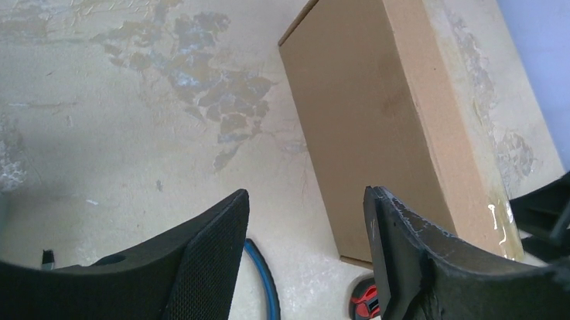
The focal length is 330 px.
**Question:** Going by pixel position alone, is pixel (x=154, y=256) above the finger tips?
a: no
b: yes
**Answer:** a: no

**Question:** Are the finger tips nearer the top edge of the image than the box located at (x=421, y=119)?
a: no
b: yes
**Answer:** a: no

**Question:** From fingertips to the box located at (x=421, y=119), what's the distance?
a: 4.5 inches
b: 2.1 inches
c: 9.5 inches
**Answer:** a: 4.5 inches

